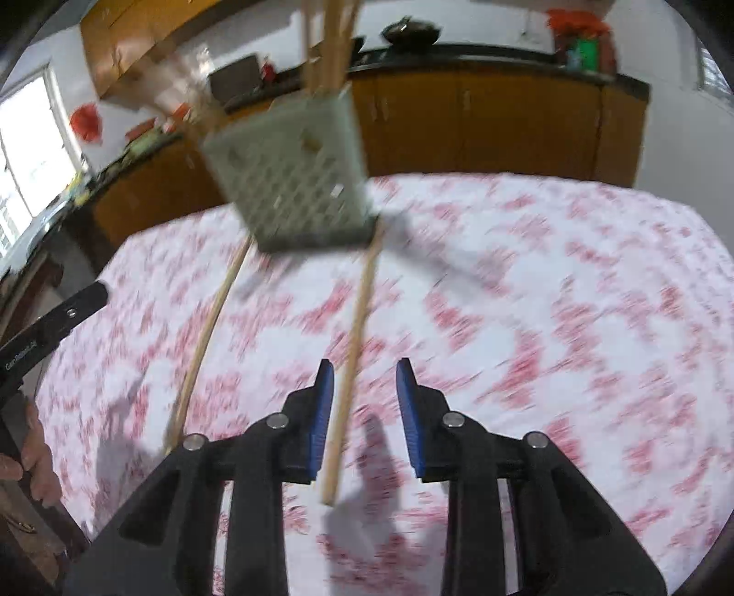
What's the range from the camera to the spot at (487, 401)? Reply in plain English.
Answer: The estimated depth of the spot at (487, 401) from the camera is 6.0 inches.
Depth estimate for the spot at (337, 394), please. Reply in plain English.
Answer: The spot at (337, 394) lies at roughly 6.9 inches from the camera.
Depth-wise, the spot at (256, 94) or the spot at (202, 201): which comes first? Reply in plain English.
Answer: Measured from the camera, the closer of the spot at (256, 94) and the spot at (202, 201) is the spot at (256, 94).
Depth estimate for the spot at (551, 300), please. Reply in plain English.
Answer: The spot at (551, 300) lies at roughly 7.4 inches from the camera.
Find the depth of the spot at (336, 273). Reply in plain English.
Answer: In this image, the depth of the spot at (336, 273) is roughly 9.9 inches.
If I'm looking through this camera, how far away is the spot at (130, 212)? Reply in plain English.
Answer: From where the picture was taken, the spot at (130, 212) is about 49.2 inches away.
